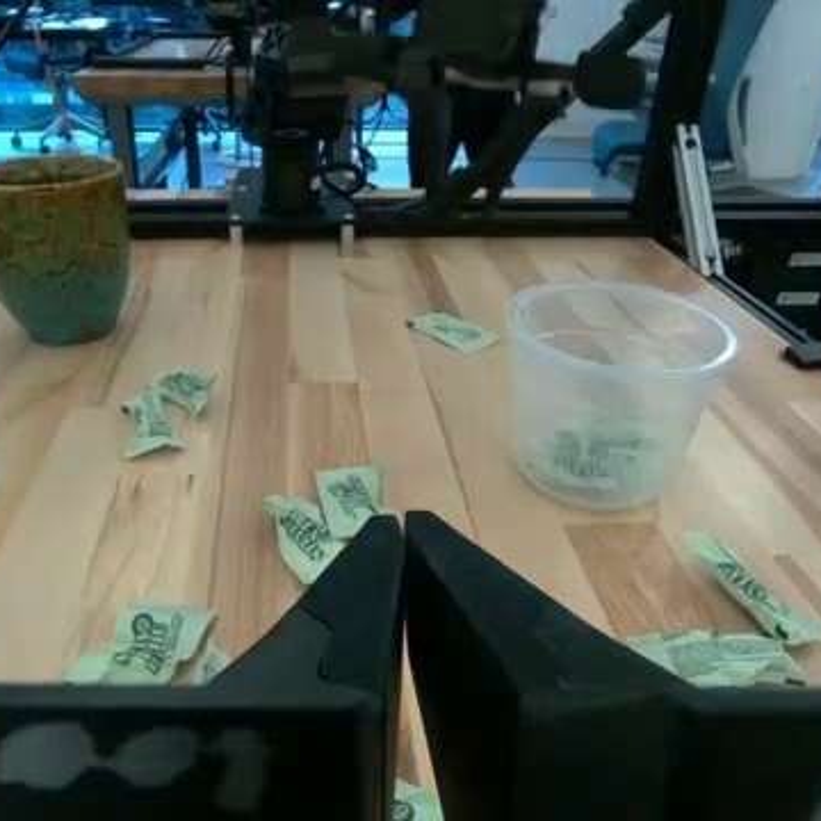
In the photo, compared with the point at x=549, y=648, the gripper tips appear higher.
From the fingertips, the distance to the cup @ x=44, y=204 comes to 44 cm.
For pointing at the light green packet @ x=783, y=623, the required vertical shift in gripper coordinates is down.
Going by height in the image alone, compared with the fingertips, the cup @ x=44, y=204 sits higher.
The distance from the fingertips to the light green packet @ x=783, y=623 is 27 cm.
